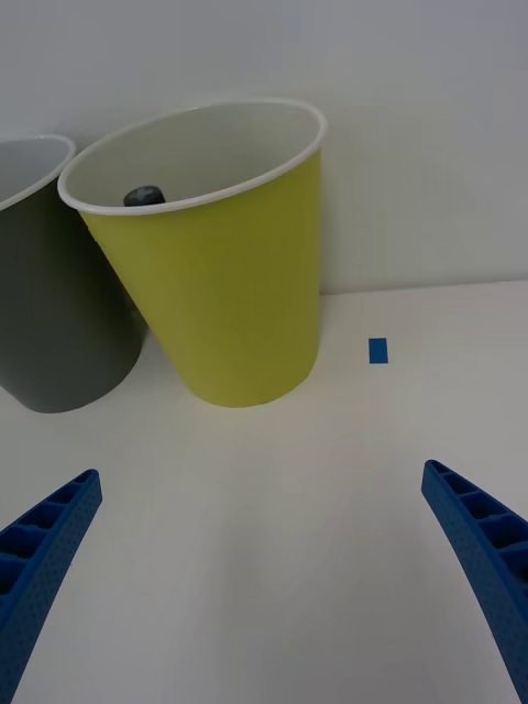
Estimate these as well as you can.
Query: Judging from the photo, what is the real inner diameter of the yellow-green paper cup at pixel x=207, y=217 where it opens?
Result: Around 19 cm
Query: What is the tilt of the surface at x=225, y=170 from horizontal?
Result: Around 86 degrees
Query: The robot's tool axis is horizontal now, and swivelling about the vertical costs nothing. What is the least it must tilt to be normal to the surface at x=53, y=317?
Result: Around 8 degrees
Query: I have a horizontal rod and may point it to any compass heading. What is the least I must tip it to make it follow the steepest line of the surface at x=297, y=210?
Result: Around 80 degrees
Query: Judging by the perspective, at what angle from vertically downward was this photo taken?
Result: Around 46 degrees
